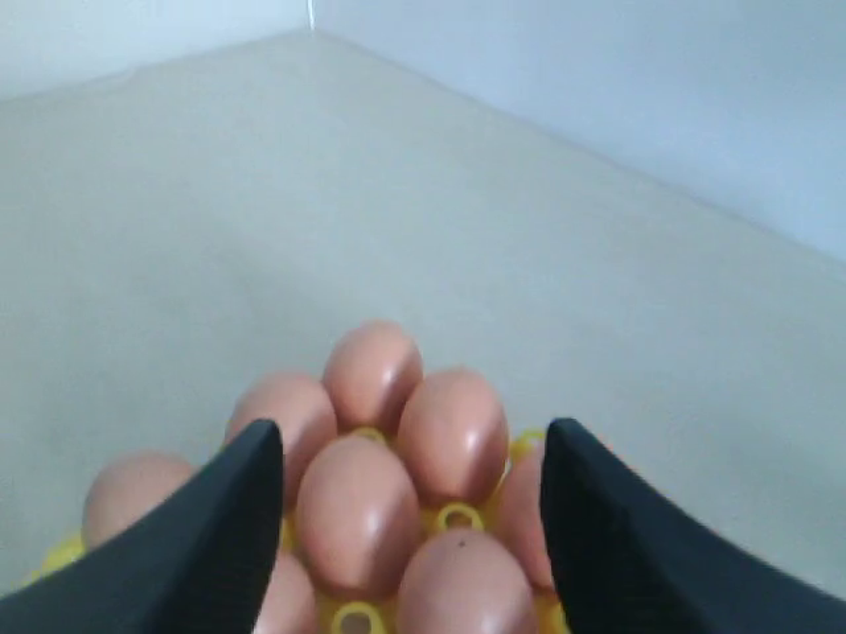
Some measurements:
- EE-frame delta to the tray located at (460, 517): Right 15 mm; down 81 mm; forward 83 mm.
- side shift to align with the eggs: Left 18 mm.
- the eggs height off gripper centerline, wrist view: Down 64 mm.
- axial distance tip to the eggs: 67 mm.
